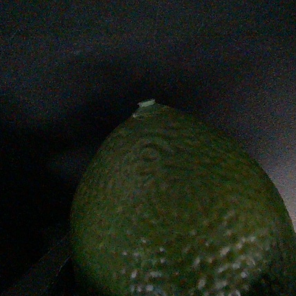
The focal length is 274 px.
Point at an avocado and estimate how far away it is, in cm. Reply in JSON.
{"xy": [187, 226], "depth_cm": 6.0}
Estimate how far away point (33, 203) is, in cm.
11.5
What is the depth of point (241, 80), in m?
0.104
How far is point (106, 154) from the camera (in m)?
0.072
